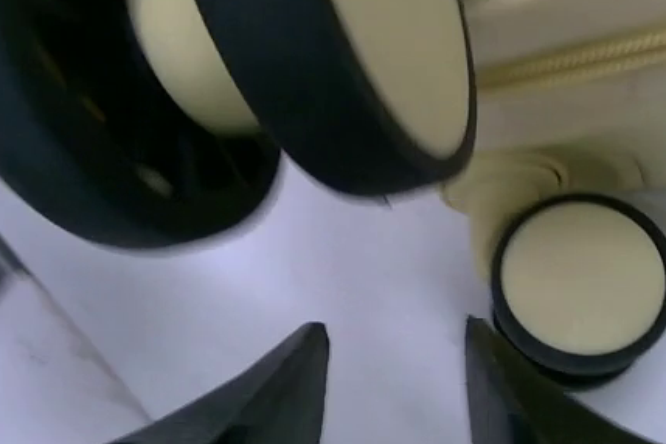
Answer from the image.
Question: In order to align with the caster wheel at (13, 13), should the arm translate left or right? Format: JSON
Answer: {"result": "left"}

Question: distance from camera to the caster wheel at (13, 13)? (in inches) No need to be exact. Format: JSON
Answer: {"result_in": 3}

